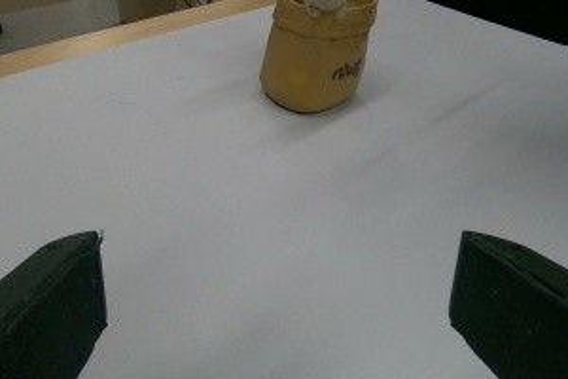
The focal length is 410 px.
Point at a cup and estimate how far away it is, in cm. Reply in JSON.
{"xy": [317, 65], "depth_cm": 29.9}
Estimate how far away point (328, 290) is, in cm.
21.2
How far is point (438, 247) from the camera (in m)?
0.24
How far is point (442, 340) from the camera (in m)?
0.19
